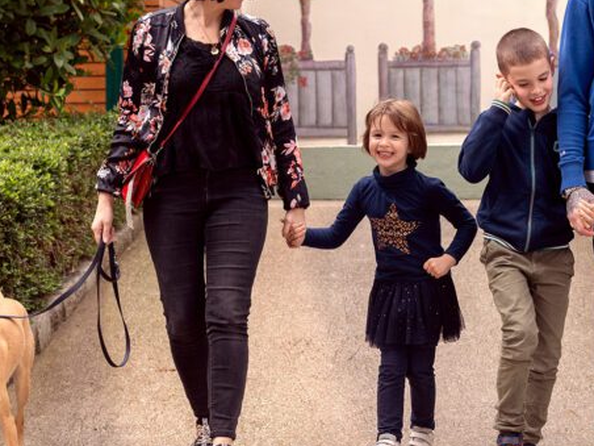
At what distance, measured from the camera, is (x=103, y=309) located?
8432mm

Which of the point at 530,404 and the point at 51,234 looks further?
the point at 51,234

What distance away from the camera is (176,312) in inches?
203

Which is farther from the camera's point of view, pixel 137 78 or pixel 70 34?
pixel 70 34

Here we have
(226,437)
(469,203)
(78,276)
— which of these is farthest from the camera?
(469,203)

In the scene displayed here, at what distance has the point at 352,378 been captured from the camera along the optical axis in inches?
276

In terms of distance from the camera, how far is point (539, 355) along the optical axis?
204 inches

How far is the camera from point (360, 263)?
30.7ft

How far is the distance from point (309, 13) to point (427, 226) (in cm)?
813

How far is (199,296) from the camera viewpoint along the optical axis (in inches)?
203

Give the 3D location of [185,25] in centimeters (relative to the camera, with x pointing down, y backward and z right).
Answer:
(-69, -510, -39)

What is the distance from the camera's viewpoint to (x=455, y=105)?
13.3 metres

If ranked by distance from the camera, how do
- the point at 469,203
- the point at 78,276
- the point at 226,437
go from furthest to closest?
the point at 469,203 → the point at 78,276 → the point at 226,437

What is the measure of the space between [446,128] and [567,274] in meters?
8.10

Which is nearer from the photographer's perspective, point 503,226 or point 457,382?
point 503,226

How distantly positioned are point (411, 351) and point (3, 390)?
146 centimetres

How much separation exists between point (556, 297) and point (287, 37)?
842 cm

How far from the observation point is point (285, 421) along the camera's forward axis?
249 inches

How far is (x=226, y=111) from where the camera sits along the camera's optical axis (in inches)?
199

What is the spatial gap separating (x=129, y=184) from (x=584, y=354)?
123 inches

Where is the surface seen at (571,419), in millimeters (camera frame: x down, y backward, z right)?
(853, -6339, 1192)

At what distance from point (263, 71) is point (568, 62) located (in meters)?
1.07

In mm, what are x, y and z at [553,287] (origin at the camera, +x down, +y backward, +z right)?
(231, -5170, 914)
